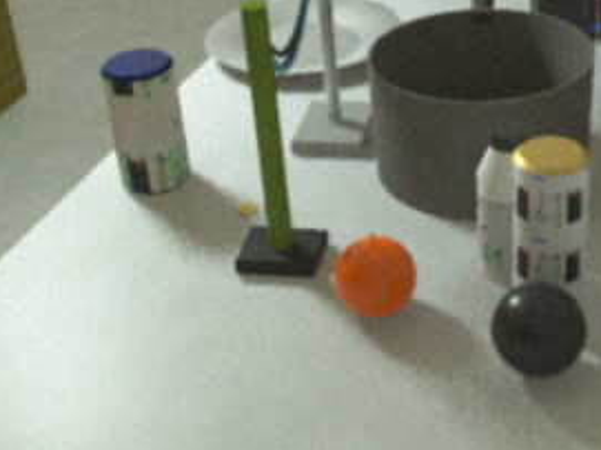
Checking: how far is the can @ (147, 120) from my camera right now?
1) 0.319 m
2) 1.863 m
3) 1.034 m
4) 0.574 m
3
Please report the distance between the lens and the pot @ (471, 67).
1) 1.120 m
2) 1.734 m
1
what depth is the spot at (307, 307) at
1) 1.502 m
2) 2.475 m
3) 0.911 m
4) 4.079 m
3
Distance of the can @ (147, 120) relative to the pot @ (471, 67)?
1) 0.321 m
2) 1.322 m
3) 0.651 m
1
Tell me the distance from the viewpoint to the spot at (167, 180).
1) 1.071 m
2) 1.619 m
1
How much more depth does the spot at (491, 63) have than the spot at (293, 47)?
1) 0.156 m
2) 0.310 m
1
